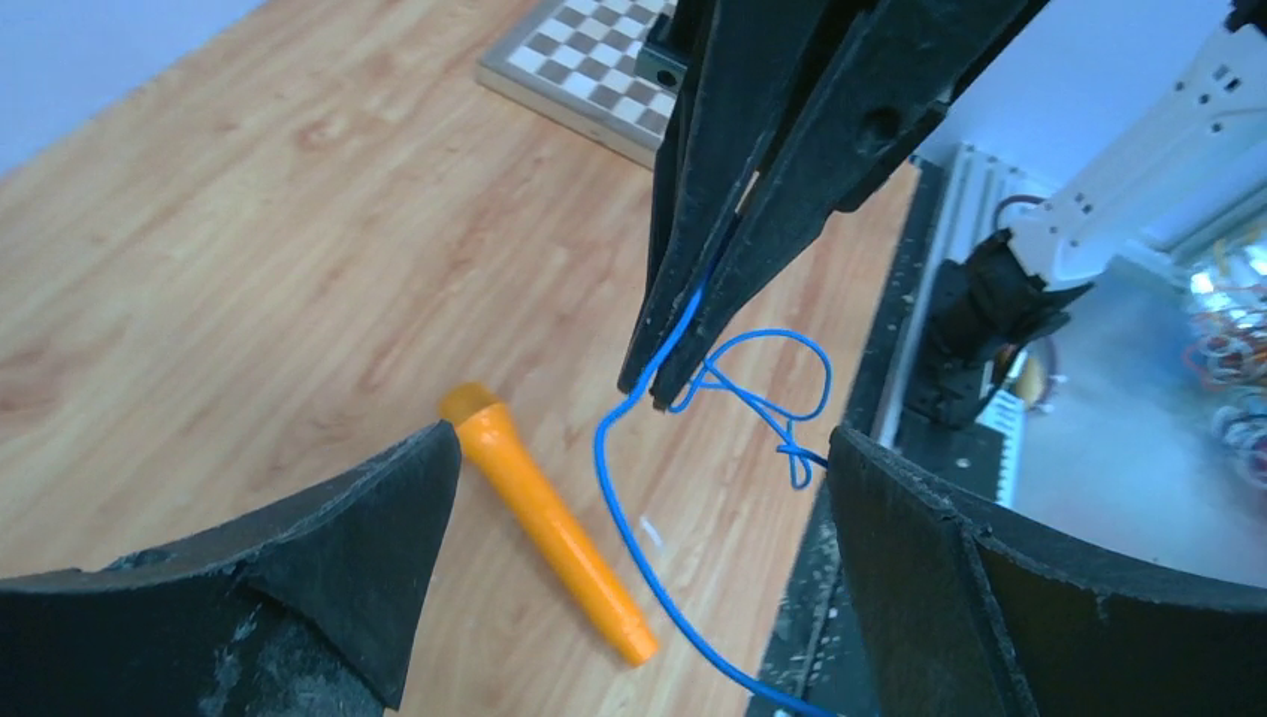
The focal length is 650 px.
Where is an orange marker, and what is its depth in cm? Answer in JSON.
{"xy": [472, 410], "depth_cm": 46.0}
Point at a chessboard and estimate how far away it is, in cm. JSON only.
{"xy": [556, 66], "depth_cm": 67.5}
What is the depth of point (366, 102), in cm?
62.9
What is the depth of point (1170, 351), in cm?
71.1
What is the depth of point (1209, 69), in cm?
37.5
